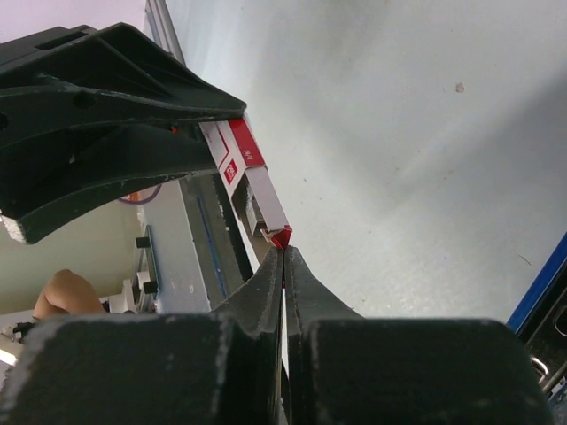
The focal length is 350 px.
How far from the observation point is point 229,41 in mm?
350

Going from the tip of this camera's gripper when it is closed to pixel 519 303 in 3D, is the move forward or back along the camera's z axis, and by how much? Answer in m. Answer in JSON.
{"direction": "back", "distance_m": 0.026}

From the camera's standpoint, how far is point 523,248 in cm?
12.9

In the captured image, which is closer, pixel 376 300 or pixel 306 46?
pixel 376 300

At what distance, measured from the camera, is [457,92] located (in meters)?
0.147

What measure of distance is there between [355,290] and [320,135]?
104 mm

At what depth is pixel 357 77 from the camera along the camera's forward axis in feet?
0.652

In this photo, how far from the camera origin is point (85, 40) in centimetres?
16.8

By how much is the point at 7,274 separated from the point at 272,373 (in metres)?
1.676

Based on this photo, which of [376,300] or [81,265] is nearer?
[376,300]

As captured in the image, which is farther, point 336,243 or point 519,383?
point 336,243

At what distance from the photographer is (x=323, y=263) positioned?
24.0 cm

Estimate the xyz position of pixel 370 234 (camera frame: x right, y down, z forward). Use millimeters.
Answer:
(47, 11, 198)

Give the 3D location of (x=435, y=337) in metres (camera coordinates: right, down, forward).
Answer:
(0.014, 0.012, 0.033)

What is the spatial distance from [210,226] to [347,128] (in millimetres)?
269

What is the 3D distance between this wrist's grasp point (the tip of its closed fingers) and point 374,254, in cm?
7.0

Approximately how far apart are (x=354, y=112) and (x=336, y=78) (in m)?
0.029

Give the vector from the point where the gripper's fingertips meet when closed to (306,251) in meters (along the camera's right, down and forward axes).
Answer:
(0.016, 0.010, 0.107)

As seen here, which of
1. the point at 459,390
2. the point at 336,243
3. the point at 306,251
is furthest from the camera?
the point at 306,251

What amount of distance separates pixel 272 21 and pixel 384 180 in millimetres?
175

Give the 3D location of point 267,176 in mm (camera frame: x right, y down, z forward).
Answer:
(-10, -19, 170)

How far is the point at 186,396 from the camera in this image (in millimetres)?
30

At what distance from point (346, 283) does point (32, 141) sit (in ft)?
0.615

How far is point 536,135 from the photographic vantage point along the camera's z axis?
12.3 centimetres

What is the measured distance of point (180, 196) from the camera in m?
0.547

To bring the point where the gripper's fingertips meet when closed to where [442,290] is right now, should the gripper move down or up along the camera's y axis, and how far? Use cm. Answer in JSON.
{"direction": "down", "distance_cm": 1.9}

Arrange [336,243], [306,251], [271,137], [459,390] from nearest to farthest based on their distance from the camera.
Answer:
[459,390] → [336,243] → [306,251] → [271,137]
